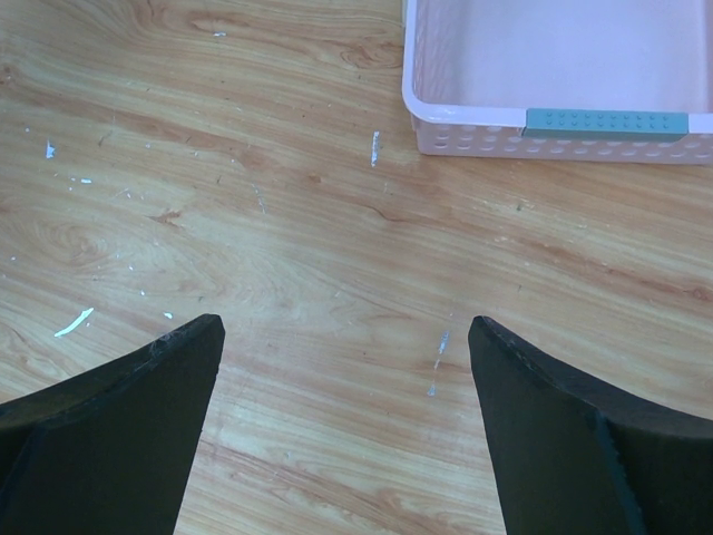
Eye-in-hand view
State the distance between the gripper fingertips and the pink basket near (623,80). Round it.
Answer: about 0.29 meters
